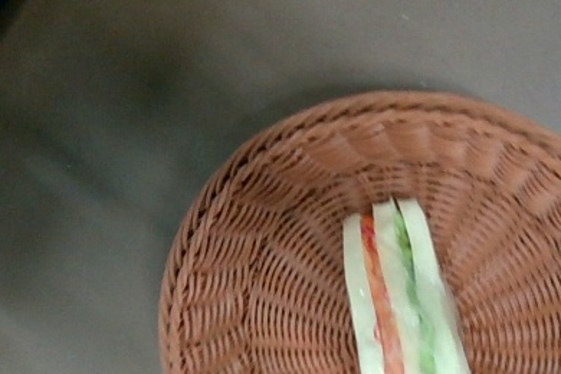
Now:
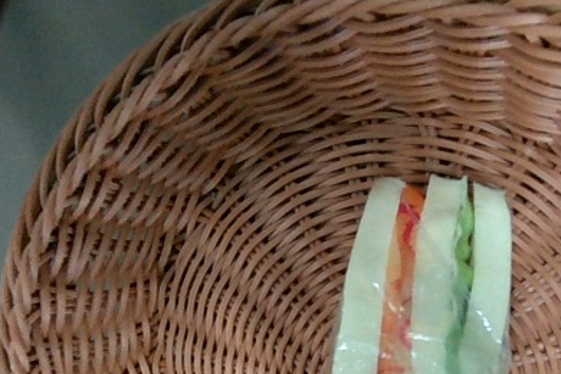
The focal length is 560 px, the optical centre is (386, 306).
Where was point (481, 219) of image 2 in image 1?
[407, 219]
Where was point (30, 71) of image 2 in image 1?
[127, 230]
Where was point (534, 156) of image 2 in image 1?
[428, 171]
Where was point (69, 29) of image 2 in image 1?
[142, 198]
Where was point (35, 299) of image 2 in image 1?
[182, 356]
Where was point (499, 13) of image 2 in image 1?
[371, 115]
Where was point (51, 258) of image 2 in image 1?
[183, 329]
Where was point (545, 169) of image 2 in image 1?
[438, 176]
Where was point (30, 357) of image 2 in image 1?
out of view
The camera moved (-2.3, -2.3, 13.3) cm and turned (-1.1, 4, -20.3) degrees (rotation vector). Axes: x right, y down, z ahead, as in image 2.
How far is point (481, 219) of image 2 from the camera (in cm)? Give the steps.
Same point in image 1: (407, 219)
Lens distortion: small
Corrected for the turn = (407, 219) rotated by (1.1, -4, 20.3) degrees = (400, 214)
Disparity in x = 400 - 481 = -81 px
Pixels from centre = 400 - 386 = 14 px
Depth = (focal length · move right - pixels from centre · move ahead) / disparity = (560 · (-2.3) - 14 · 13.3) / (-81) = (-1288 - 186.2) / (-81) = -1474.2 / (-81) = 18.2 cm
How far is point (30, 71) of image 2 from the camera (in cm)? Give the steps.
Same point in image 1: (127, 230)
Lens distortion: small
Corrected for the turn = (127, 230) rotated by (1.1, -4, 20.3) degrees = (124, 121)
Disparity in x = 124 - 30 = 94 px
Pixels from centre = 124 - 386 = -262 px
Depth = (focal length · move right - pixels from centre · move ahead) / disparity = (560 · (-2.3) - (-262) · 13.3) / 94 = (-1288 - (-3484.6)) / 94 = 2196.6 / 94 = 23.4 cm
